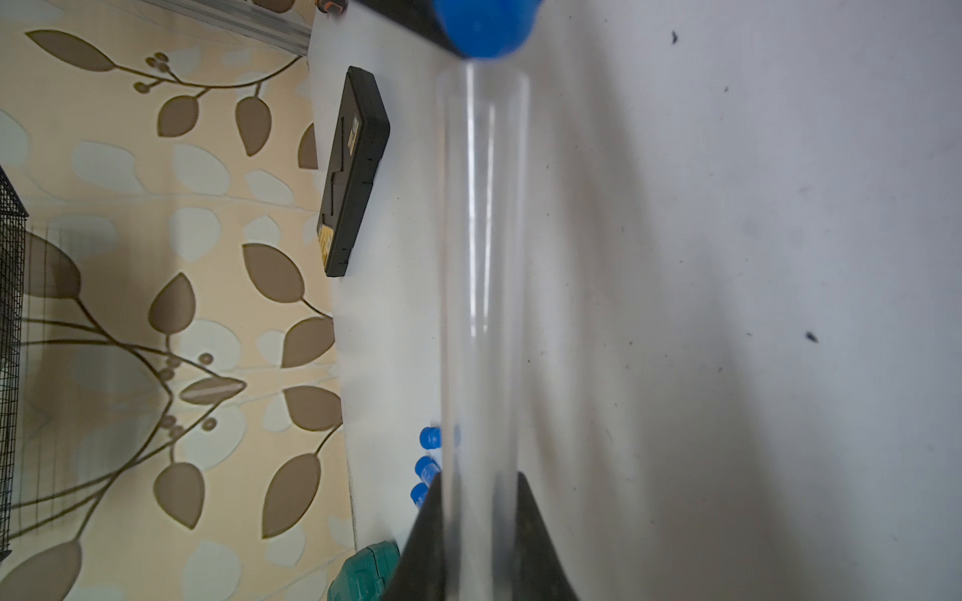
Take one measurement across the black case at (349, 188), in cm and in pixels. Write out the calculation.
Real span ≈ 25.0 cm
Edge pixels: (331, 276), (373, 76)
Span in the image = sqrt((373 - 331)^2 + (276 - 76)^2) = 204 px
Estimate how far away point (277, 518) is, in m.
0.51
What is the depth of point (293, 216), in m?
0.60
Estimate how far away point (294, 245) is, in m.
0.59
